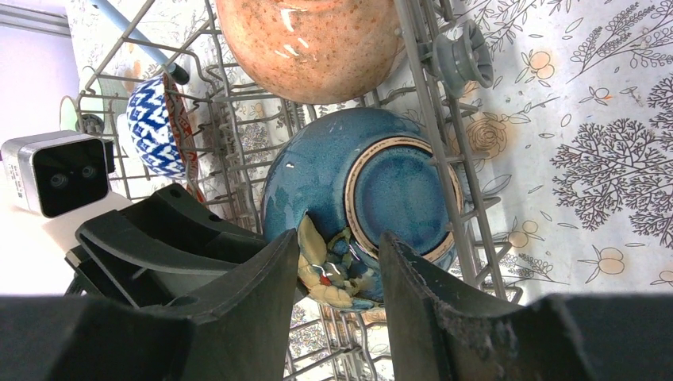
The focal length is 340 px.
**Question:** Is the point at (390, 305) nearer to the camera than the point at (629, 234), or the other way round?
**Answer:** the point at (390, 305)

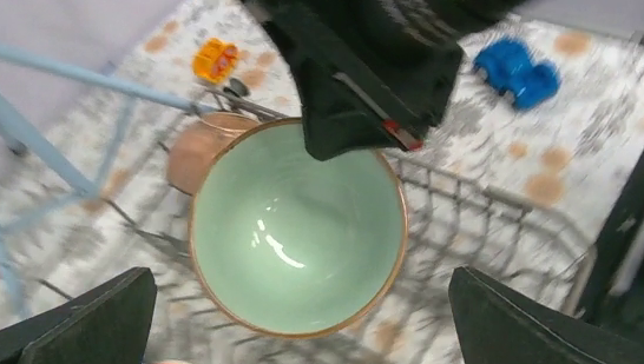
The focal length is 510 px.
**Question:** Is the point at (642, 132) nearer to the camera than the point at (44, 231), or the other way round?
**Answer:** the point at (642, 132)

